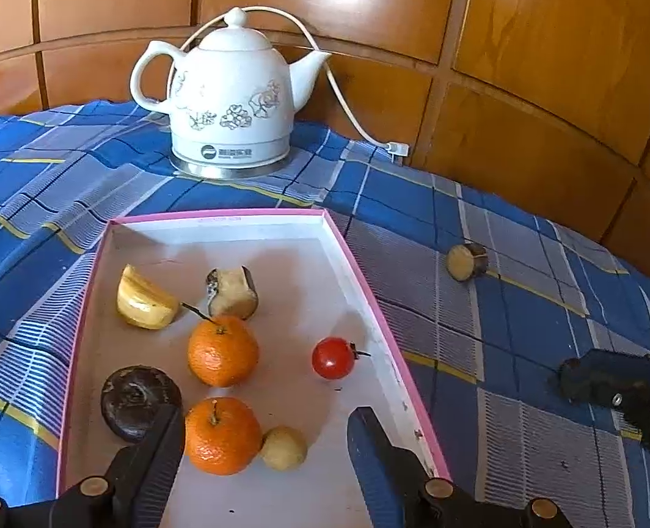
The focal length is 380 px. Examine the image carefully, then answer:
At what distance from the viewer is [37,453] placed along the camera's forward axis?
135mm

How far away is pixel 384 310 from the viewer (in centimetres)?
29.1

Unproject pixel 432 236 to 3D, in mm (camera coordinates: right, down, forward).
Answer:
(118, -32, 401)

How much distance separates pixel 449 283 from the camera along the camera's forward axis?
1.133 feet

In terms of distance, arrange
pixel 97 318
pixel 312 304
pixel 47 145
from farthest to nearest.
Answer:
pixel 47 145 > pixel 312 304 > pixel 97 318

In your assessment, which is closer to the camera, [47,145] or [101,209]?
[101,209]

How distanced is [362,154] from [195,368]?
0.43 metres

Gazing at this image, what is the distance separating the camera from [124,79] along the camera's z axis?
0.57 meters

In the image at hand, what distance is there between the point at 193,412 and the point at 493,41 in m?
0.57

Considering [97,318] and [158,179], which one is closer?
[97,318]

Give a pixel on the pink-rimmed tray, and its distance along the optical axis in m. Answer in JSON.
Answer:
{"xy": [319, 520], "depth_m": 0.157}

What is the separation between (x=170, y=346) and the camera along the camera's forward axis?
0.22 m

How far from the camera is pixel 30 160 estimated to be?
16.23 inches

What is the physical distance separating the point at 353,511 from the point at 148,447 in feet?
0.43

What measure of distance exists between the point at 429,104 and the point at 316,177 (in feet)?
0.76

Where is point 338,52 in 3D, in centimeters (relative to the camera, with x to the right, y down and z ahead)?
(3.1, -31.7, 50.0)

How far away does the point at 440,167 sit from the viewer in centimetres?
57.3

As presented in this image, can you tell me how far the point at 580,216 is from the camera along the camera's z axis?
54.8cm
